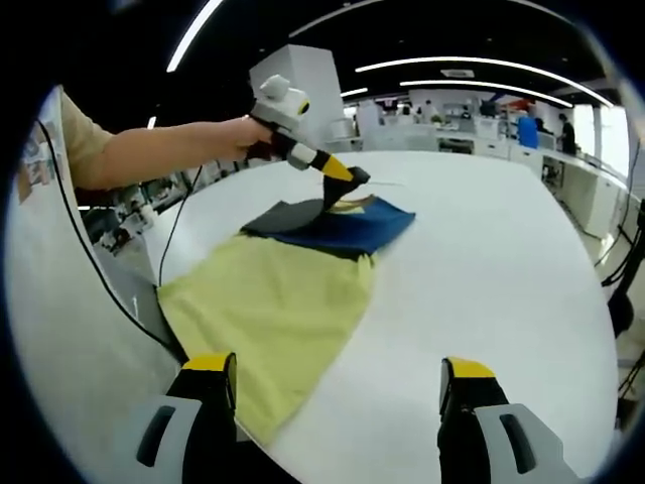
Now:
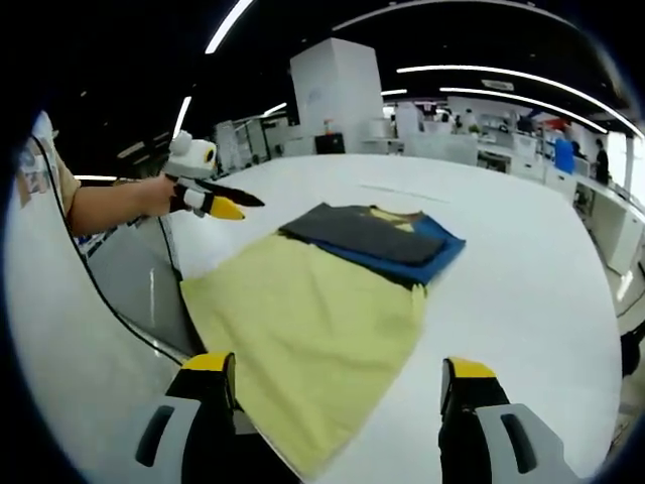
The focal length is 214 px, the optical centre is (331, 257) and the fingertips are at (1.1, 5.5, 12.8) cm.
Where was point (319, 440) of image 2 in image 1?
[274, 407]
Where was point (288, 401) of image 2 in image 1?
[247, 374]
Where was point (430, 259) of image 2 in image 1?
[378, 233]
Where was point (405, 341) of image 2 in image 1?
[354, 307]
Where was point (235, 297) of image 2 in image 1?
[202, 292]
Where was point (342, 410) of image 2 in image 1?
[295, 376]
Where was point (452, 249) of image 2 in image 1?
[400, 222]
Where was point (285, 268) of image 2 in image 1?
[245, 261]
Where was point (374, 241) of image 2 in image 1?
[325, 226]
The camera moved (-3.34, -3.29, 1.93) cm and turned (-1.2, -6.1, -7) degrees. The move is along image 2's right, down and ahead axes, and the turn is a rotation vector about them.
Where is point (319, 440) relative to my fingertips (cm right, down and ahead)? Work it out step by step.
Same point in image 1: (274, 407)
Lens distortion: too large to triangulate
Estimated depth: about 12.1 cm
Right of the camera: about -0.9 cm
Down from the camera: about 14.2 cm
From the fingertips = (right, down, depth) - fingertips = (-0.9, 14.2, 12.1) - (1.1, 5.5, 12.8) = (-2.0, 8.7, -0.7) cm
Would the fingertips close on that exact spot? no
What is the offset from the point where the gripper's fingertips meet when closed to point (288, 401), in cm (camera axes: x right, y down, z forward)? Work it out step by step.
Same point in image 1: (247, 374)
Lens distortion: too large to triangulate
Estimated depth: about 15.4 cm
Right of the camera: about -3.8 cm
Down from the camera: about 12.7 cm
From the fingertips = (right, down, depth) - fingertips = (-3.8, 12.7, 15.4) - (1.1, 5.5, 12.8) = (-4.9, 7.2, 2.6) cm
Would the fingertips close on that exact spot? no
